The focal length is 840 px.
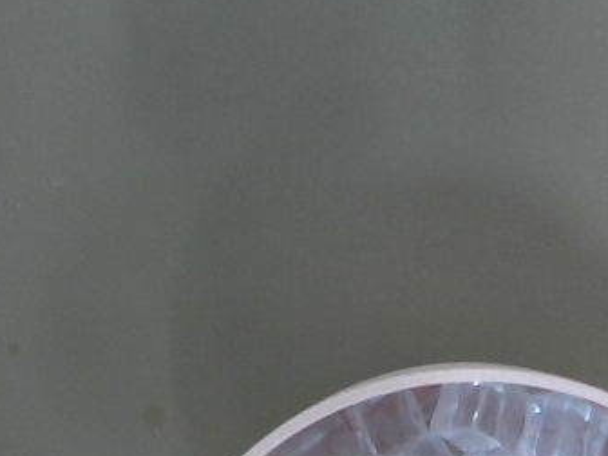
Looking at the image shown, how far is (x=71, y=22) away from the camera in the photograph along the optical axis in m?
0.341

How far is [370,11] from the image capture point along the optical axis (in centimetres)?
32.7

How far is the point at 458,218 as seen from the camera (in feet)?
1.084

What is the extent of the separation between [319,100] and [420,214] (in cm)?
6.1

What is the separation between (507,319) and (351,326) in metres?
0.062

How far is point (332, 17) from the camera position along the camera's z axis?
32.9cm

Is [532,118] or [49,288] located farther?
[49,288]

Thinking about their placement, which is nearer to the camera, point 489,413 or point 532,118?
point 489,413

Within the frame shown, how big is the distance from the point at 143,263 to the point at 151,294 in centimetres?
1.3

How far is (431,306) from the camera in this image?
0.335m

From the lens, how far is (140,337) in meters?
0.350

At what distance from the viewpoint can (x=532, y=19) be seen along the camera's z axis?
32.0 cm

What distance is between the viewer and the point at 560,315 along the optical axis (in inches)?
12.96

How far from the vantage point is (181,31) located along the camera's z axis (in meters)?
0.337

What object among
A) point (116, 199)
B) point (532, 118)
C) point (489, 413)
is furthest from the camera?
point (116, 199)

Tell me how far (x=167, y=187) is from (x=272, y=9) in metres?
0.083

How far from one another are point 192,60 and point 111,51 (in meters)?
0.033

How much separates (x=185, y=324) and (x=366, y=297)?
75 mm

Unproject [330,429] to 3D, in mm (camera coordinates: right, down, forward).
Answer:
(9, 68, 287)

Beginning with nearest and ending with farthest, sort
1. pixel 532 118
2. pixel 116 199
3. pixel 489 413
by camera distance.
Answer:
pixel 489 413 < pixel 532 118 < pixel 116 199

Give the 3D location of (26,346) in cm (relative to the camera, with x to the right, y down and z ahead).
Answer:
(-11.4, 4.9, 35.6)

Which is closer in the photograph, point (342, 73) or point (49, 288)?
point (342, 73)

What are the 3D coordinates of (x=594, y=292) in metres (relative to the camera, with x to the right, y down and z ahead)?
(0.115, 0.026, 0.327)
